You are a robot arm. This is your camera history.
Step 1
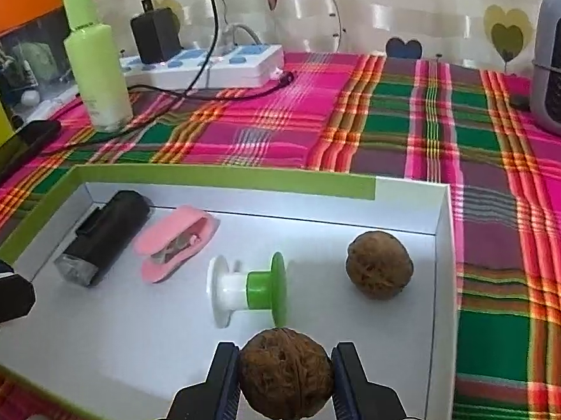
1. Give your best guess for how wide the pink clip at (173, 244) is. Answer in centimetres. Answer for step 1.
2.7 centimeters
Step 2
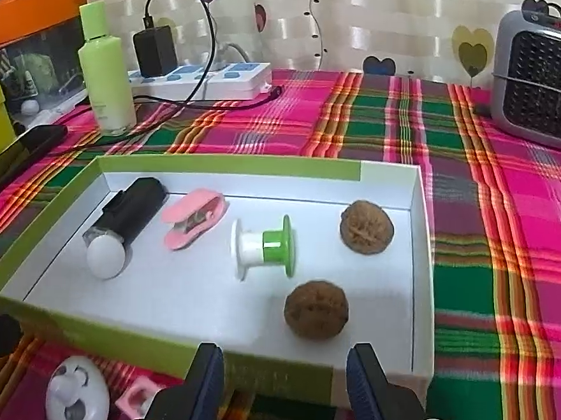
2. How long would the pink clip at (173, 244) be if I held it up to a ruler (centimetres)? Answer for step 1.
4.7 centimeters
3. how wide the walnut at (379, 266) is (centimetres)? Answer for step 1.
2.9 centimeters
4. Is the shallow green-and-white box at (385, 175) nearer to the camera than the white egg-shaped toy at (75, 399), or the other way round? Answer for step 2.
the white egg-shaped toy
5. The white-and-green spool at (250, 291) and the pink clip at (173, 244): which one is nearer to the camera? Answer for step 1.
the white-and-green spool
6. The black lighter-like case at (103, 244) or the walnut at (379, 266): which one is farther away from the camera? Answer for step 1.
the black lighter-like case
